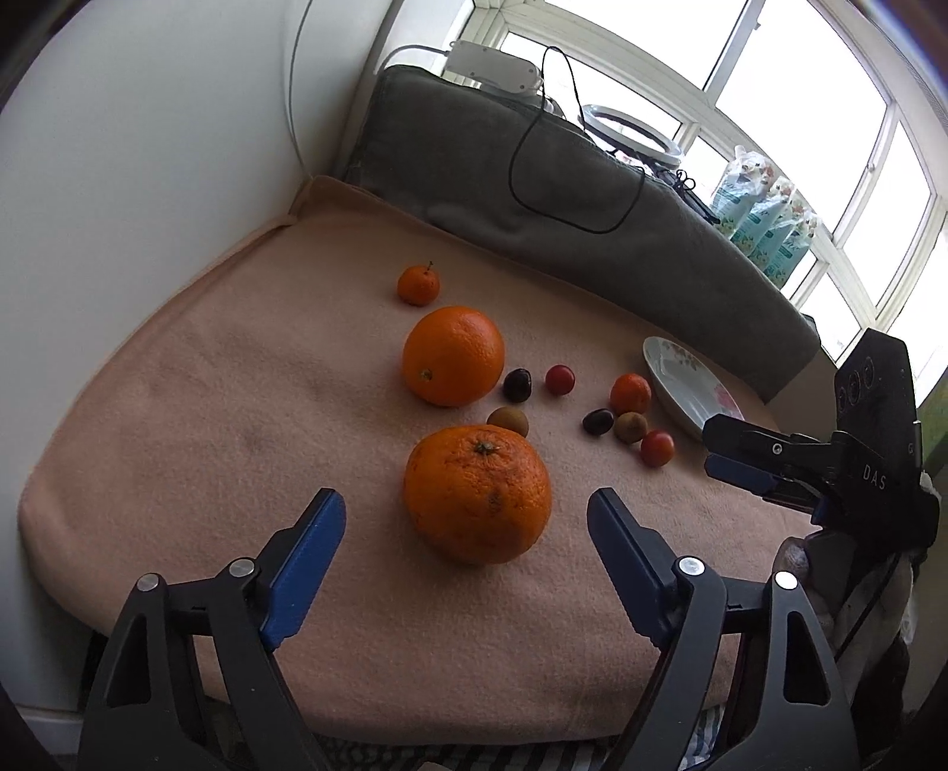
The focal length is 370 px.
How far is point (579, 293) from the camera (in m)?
0.444
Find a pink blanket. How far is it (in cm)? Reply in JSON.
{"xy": [258, 392], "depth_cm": 18.7}
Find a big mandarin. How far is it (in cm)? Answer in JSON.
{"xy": [475, 491], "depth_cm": 14.4}
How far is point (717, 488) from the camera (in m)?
0.292
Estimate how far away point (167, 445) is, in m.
0.140
